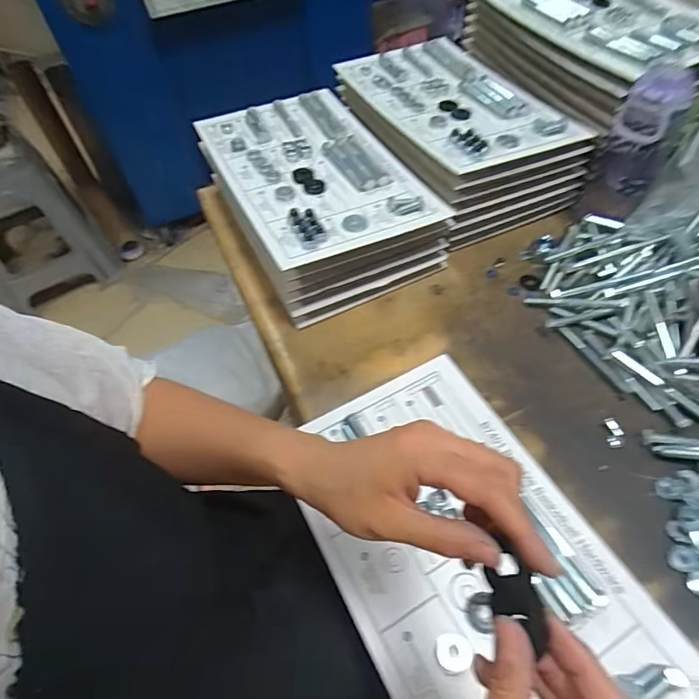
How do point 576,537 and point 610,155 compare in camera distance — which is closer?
point 576,537

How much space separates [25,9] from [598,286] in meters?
1.515

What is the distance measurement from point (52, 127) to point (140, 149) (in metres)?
0.438

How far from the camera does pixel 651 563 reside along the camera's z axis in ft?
1.352

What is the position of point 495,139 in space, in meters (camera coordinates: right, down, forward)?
(0.195, -0.280, 0.614)

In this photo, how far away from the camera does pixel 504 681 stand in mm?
208

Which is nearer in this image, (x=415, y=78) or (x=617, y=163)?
(x=617, y=163)

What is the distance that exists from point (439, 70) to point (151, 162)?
50.67 inches

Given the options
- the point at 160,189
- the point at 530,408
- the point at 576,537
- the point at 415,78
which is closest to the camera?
the point at 576,537

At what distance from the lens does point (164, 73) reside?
1.407 m

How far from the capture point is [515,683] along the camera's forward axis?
206 mm

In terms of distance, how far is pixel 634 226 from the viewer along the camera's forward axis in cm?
62.7

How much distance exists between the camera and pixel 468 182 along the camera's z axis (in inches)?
23.06

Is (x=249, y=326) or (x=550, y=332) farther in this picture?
(x=249, y=326)

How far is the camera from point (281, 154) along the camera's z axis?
0.661 m

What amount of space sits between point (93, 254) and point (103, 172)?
1.272 feet

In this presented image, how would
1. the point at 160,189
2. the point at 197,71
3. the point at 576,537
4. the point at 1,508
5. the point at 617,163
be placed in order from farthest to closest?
1. the point at 160,189
2. the point at 197,71
3. the point at 617,163
4. the point at 576,537
5. the point at 1,508

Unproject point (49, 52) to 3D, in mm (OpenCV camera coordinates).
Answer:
(-810, -805, 1286)

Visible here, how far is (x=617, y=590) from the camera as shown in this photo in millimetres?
400

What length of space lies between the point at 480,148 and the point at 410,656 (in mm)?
557

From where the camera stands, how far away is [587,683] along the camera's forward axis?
20.4 cm

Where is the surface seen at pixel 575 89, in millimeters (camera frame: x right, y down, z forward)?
(340, -391, 687)

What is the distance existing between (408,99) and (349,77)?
11.8cm
